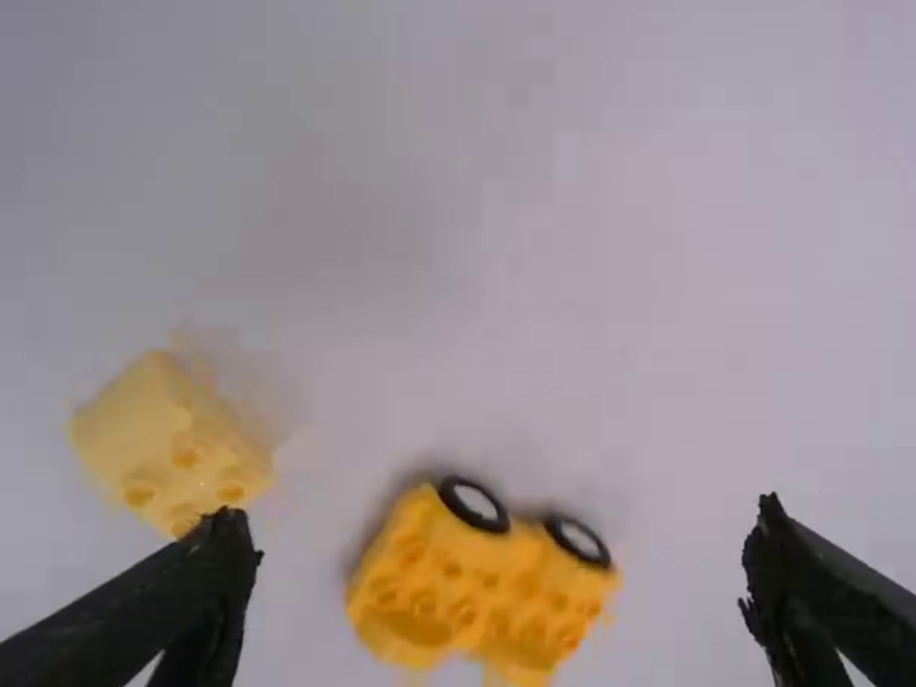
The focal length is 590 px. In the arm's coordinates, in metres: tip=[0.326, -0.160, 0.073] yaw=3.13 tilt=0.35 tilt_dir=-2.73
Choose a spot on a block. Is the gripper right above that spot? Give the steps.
Block: pixel (169, 452)
Where the gripper would land: (392, 342)
Offset right in the picture ≈ -0.066 m
Offset up in the picture ≈ -0.019 m
Picture right, in the arm's axes = (cos(yaw), sin(yaw)) = (cos(3.13), sin(3.13)) = (-1.000, 0.012)
Picture up, in the arm's axes = (-sin(yaw), cos(yaw)) = (-0.012, -1.000)
Move = offset right × picture right + offset up × picture up = -0.066 × (-1.000, 0.012) + (-0.019) × (-0.012, -1.000) = (0.066, 0.018) m
Goal = tip + move = (0.326, -0.160) + (0.066, 0.018) = (0.392, -0.142) m
Distance to move = √(0.066² + 0.018²) = 0.068 m
Lined up (within 0.02 m)? 0.068 ≥ 0.02, so no
